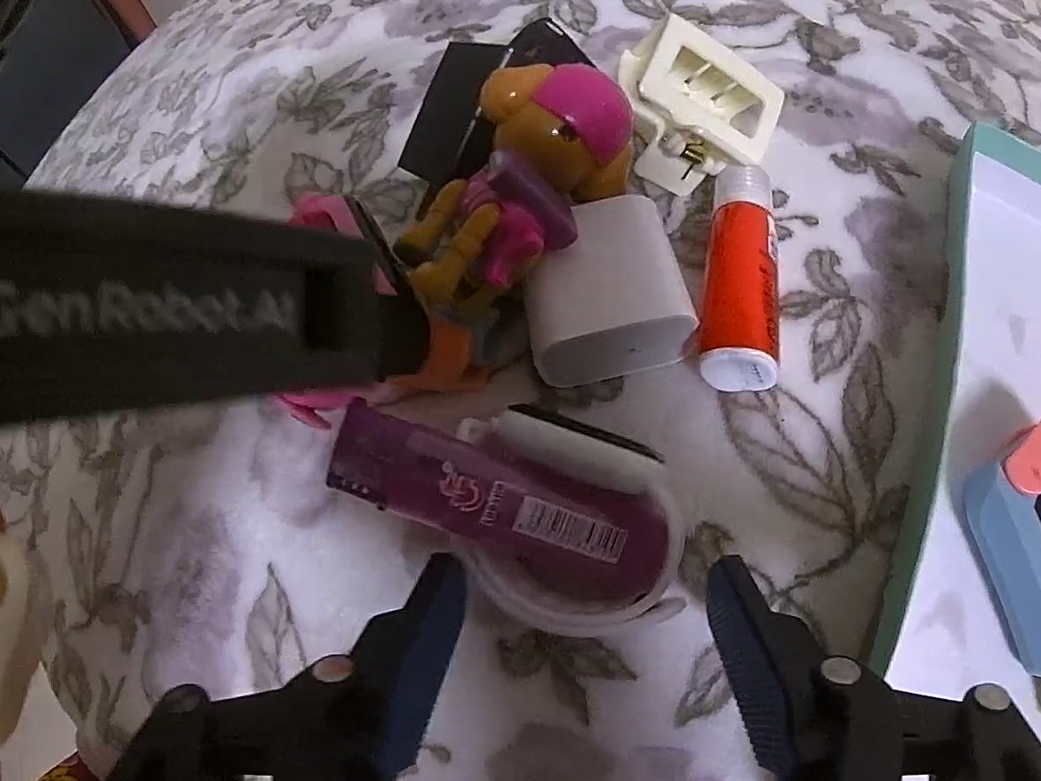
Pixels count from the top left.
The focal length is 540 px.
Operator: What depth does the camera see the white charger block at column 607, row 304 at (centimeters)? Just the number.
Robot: 13
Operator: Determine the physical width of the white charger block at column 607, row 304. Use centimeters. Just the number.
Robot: 4
